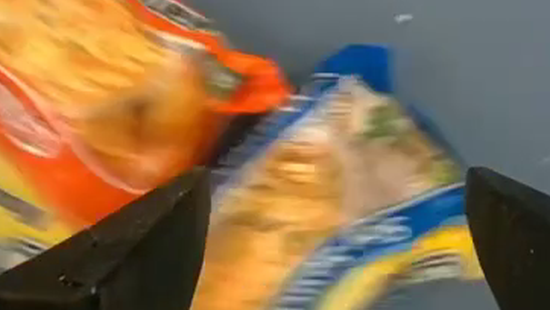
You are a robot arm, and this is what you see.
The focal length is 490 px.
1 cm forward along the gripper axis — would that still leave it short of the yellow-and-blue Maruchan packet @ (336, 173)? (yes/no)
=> Yes.
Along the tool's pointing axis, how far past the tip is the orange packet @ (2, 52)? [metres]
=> 0.023 m.
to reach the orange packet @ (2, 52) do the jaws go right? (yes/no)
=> No.
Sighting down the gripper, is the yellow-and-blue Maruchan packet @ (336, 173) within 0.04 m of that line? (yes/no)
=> Yes.
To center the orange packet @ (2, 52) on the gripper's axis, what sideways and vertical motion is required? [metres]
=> Left 0.083 m and up 0.025 m.
